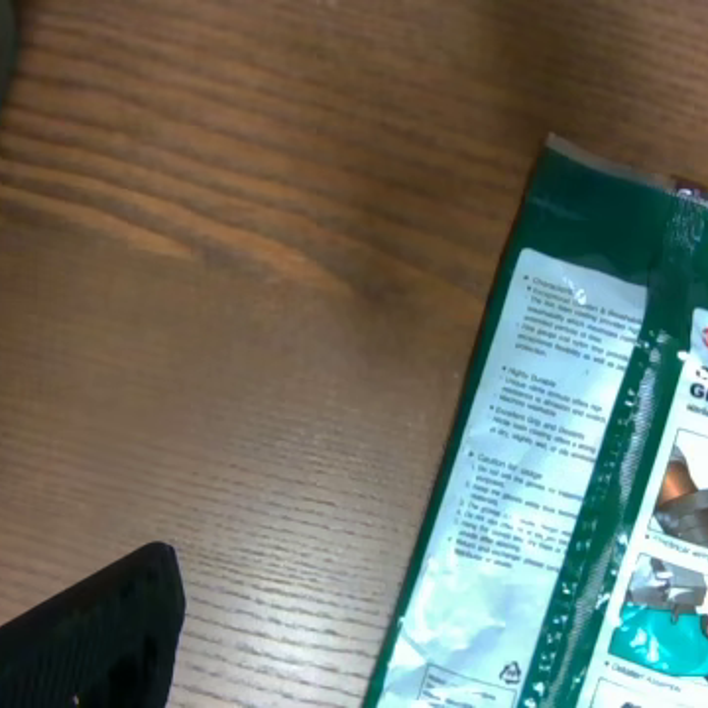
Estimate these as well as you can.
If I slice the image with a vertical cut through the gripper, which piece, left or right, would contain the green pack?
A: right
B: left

A

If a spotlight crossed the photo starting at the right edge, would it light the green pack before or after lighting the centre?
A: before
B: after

A

